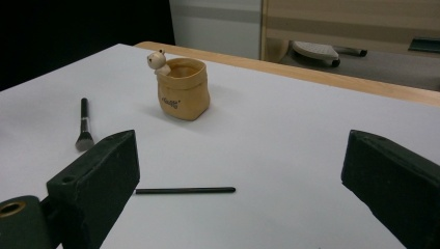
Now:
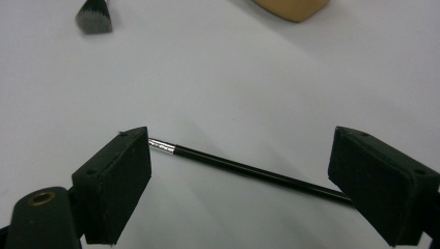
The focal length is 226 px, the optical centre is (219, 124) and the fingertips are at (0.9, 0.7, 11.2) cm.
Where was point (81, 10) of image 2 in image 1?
[78, 140]
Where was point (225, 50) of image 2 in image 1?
[158, 141]
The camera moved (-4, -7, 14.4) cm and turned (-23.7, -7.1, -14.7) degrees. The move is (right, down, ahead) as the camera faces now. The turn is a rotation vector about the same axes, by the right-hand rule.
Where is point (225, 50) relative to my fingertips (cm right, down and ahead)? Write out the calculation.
Match in image 1: (158, 141)
Lens distortion: small
With the camera's turn undone = (158, 141) rotated by (23.7, 7.1, 14.7) degrees = (194, 33)
Shift in x = 194 - 225 = -31 px
Pixels from centre = 194 - 219 = -25 px
Depth = (focal length * move right - pixels from centre * move ahead) / shift = (226 * (-4) - (-25) * 14.4) / (-31) = (-904 - (-360)) / (-31) = -544 / (-31) = 17.5 cm
Right of the camera = (x - centre x) * depth / focal length = (225 - 219) * 17.5 / 226 = 0.5 cm
Down from the camera = (y - centre y) * depth / focal length = (50 - 124) * 17.5 / 226 = -5.7 cm
From the fingertips = (right, down, depth) - fingertips = (0.5, -5.7, 17.5) - (0.9, 0.7, 11.2) = (-0.4, -6.4, 6.3) cm
Would closing now pinch that exact spot? no
